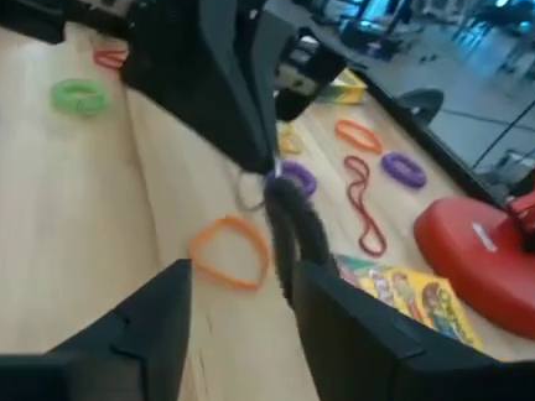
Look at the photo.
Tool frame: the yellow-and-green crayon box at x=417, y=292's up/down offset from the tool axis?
down: 95 mm
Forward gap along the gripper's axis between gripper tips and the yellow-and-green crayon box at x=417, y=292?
about 139 mm
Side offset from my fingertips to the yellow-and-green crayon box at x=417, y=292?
right: 128 mm
